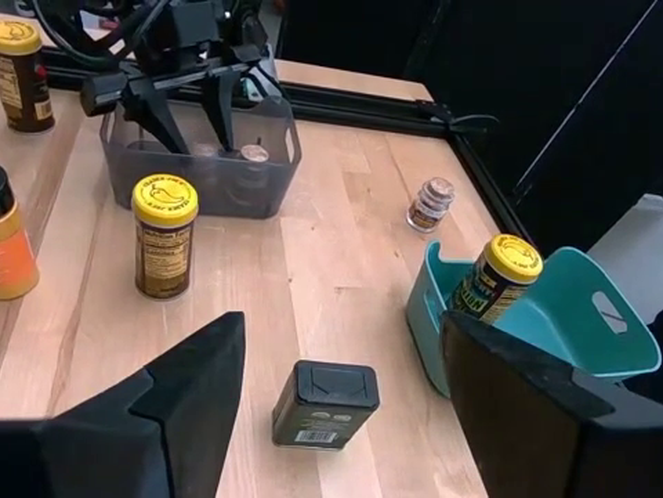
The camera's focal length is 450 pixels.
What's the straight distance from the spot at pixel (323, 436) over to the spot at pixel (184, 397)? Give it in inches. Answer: 11.2
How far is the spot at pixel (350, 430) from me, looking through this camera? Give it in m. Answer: 0.320
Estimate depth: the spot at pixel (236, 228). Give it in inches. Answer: 18.8
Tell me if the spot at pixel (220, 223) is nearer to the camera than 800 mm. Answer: Yes
